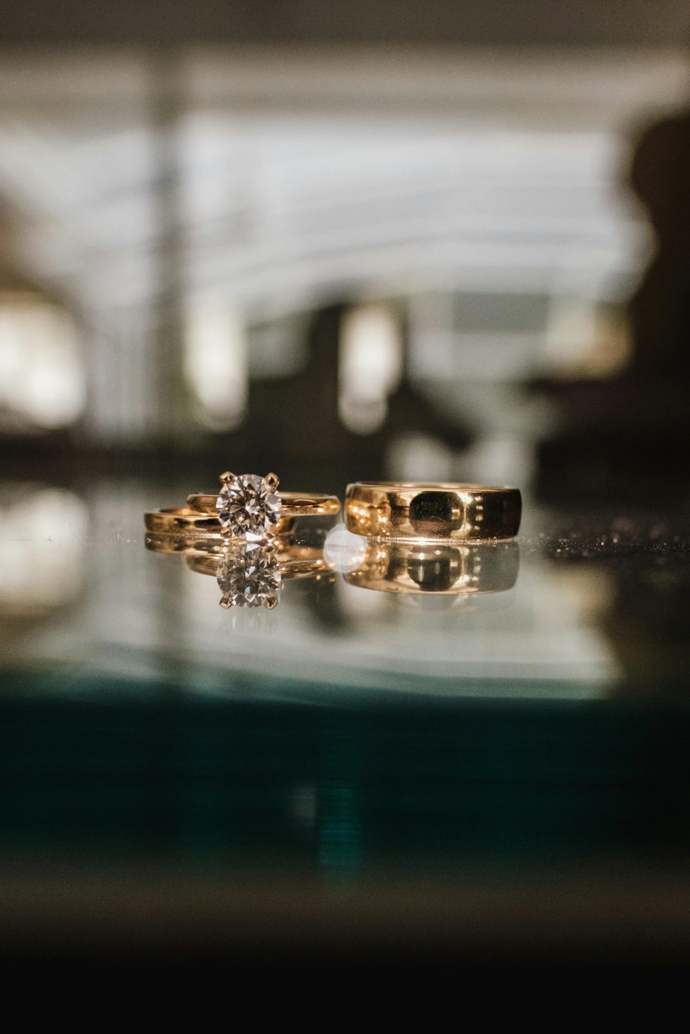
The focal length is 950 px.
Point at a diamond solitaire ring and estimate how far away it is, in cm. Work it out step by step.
Location: (256, 506)
Endpoints: (187, 506), (339, 504)
Span in the image = √((339 - 187)² + (506 - 504)²) = 152 px
Physical span ≈ 1.8 cm
Depth = focal length · physical span / span in the image = 950 · 1.8 / 152 = 11.2 cm
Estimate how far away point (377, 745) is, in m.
0.06
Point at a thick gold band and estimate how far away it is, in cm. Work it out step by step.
Location: (431, 510)
Endpoints: (345, 508), (520, 514)
Span in the image = √((520 - 345)² + (514 - 508)²) = 175 px
Physical span ≈ 2.1 cm
Depth = focal length · physical span / span in the image = 950 · 2.1 / 175 = 11.4 cm
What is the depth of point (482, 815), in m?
0.05
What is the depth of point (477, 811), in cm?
5.3
